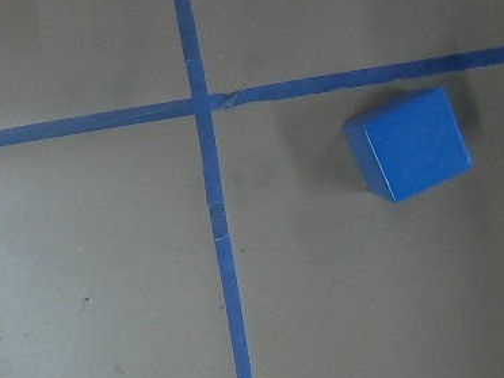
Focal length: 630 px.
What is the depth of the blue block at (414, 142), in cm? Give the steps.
Physical size ≈ 5.9 cm
Edge pixels: (360, 166), (457, 124)
Size in the image = sqrt((457 - 360)^2 + (166 - 124)^2) = 106 px
Depth = focal length * physical size / size in the image = 630 * 5.9 / 106 = 35.1 cm
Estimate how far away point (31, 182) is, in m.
0.390
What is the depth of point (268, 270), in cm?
41.2
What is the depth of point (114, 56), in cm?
37.7
